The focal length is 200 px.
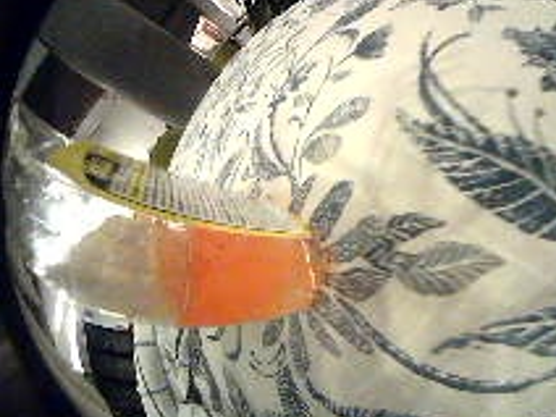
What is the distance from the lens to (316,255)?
0.271ft

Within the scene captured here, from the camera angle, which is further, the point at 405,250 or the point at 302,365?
the point at 302,365

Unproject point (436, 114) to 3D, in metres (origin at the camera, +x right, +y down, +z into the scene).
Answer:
(0.061, -0.039, 0.056)

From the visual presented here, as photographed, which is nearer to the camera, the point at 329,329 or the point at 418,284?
the point at 418,284

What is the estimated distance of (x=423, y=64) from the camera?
0.064 meters

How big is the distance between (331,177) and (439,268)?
6.4cm

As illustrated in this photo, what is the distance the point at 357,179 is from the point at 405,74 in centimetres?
6.2

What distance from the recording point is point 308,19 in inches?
7.96

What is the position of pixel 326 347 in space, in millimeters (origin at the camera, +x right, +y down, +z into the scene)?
(16, 61, 76)

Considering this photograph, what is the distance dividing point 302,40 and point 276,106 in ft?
0.341

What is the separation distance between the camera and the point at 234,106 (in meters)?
0.267

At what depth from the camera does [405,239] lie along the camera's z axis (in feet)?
0.195

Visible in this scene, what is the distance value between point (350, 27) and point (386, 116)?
122 millimetres

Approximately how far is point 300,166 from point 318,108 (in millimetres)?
41

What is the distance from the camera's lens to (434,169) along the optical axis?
0.055 metres

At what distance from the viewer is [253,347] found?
117 millimetres

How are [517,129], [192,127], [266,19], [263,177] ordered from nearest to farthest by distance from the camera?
[517,129] < [263,177] < [192,127] < [266,19]

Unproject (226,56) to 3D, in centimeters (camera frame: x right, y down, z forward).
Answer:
(-99.8, -225.0, 266.9)

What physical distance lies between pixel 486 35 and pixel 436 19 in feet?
0.128

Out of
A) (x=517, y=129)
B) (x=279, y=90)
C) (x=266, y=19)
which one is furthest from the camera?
(x=266, y=19)

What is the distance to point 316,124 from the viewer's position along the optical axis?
0.115m

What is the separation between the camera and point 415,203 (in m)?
0.059

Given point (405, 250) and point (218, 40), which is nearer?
point (405, 250)
